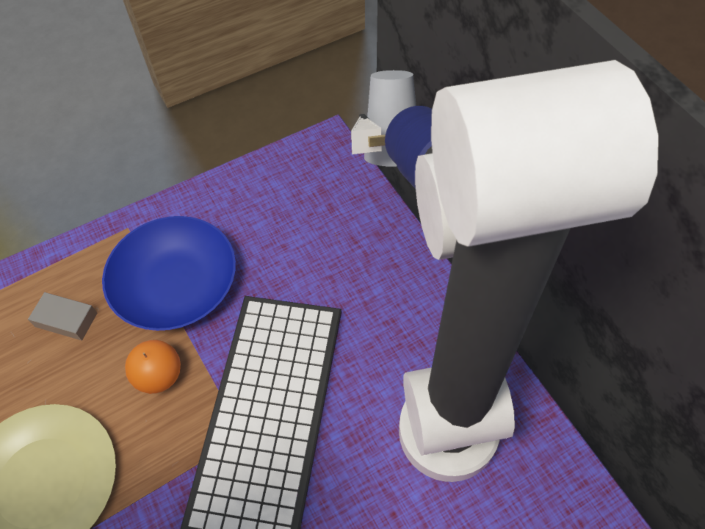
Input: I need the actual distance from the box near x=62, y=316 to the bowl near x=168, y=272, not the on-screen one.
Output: 144mm
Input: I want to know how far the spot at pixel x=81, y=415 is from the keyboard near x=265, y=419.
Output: 222mm
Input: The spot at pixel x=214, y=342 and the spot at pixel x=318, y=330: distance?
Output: 137mm
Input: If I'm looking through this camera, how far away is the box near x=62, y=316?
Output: 868mm
